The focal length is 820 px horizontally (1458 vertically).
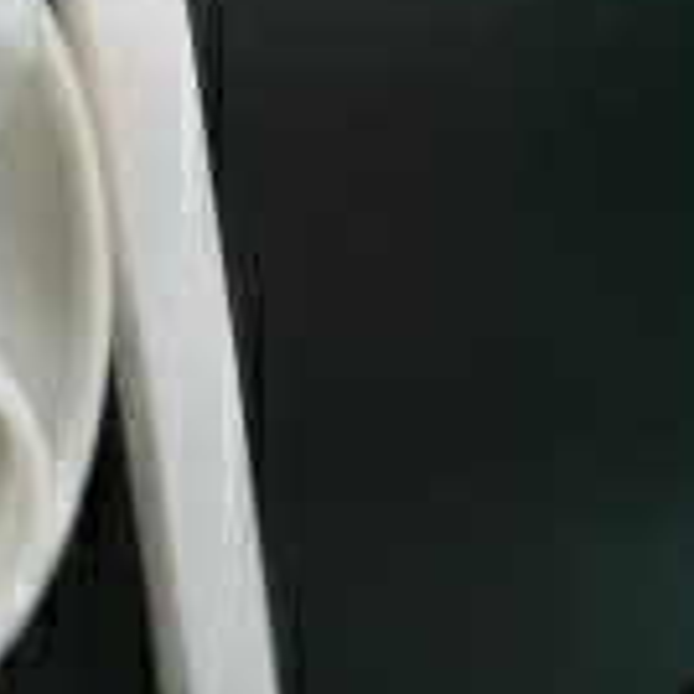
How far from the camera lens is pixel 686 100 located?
0.302 m

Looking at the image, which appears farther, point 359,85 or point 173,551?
point 359,85

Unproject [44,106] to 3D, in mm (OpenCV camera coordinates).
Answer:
(-63, -28, 166)

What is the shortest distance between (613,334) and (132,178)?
7.28 inches

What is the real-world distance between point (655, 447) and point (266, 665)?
0.174m

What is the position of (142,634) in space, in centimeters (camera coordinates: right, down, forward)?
(-5.3, 4.2, 20.9)

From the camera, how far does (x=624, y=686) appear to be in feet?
1.020

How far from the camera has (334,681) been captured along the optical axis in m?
0.242

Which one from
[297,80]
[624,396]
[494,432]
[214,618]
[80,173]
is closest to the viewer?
[80,173]

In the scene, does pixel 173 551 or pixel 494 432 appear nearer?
pixel 173 551

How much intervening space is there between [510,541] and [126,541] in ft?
0.426

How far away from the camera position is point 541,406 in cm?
27.7

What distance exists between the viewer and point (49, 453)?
0.166 m

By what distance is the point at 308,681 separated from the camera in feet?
0.779

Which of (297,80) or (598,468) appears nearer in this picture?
(297,80)

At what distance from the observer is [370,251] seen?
0.774 feet

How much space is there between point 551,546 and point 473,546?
3.4 cm

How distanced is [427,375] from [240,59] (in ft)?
0.266

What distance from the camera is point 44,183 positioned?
173 mm

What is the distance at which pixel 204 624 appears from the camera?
0.607 feet

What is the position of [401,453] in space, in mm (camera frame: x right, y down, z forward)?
(16, 18, 248)

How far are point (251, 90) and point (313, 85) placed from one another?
0.019 meters

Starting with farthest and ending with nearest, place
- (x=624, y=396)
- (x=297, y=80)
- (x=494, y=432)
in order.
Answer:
(x=624, y=396) > (x=494, y=432) > (x=297, y=80)
